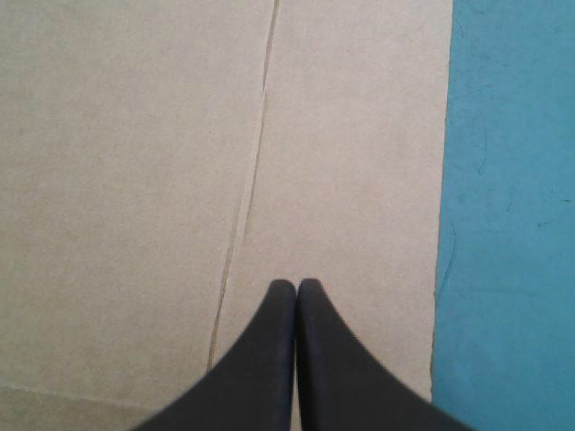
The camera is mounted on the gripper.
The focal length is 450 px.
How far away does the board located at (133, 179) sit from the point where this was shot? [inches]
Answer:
Approximately 9.7 inches.
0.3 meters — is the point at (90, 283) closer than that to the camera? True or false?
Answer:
true
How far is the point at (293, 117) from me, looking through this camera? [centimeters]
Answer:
24.7 centimeters or so.
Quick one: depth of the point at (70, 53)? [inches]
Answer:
That's 10.6 inches.
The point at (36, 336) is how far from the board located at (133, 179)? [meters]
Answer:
Close to 0.091 meters.
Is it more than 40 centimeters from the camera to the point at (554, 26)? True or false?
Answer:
false
